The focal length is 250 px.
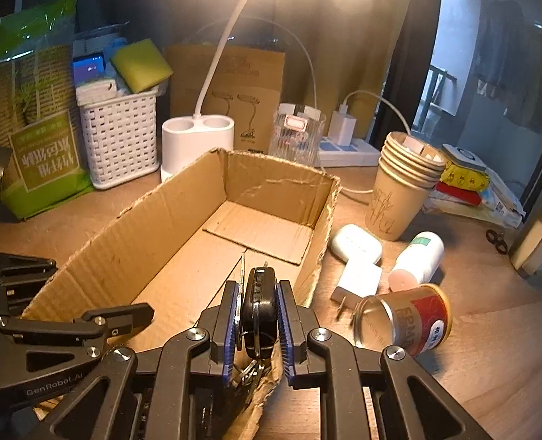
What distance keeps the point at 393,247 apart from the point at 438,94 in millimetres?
2278

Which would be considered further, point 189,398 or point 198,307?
point 198,307

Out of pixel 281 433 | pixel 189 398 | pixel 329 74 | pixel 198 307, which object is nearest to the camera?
pixel 189 398

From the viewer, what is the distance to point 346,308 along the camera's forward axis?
0.639 feet

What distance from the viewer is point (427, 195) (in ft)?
0.73

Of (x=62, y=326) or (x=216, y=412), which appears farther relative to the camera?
(x=216, y=412)

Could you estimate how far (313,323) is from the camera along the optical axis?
88 mm

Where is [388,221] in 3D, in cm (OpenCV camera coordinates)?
(13.2, 0.1, 25.4)

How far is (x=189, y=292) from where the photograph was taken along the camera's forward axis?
0.598 feet

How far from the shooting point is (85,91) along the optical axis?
0.17 metres

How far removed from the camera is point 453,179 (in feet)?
1.10

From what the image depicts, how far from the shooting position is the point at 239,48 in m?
0.23

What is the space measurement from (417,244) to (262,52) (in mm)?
262

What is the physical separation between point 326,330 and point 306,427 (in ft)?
0.34

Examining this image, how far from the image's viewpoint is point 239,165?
0.25 metres

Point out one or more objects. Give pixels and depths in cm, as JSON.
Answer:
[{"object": "car key", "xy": [259, 301], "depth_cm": 10.5}]

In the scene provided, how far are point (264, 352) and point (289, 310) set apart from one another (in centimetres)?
2.8

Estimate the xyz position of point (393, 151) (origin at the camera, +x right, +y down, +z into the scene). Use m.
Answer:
(0.121, -0.067, 0.215)
